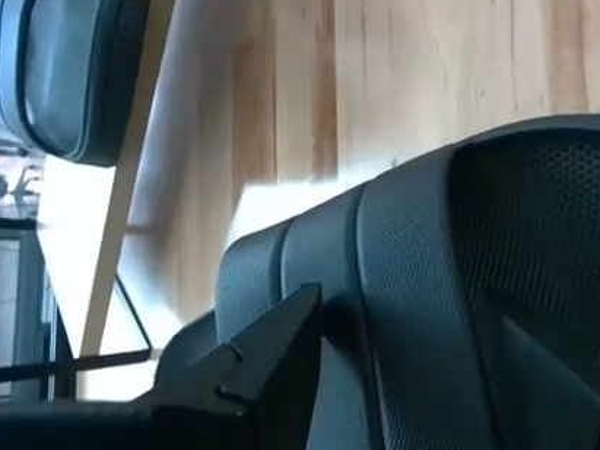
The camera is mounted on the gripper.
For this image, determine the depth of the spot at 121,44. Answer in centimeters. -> 23.5 centimeters
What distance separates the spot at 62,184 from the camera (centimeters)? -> 40.3 centimeters
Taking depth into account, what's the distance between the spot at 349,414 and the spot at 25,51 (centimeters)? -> 24.9 centimeters
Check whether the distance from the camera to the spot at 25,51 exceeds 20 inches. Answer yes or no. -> no
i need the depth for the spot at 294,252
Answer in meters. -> 0.129 meters
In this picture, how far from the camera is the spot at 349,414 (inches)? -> 4.2 inches
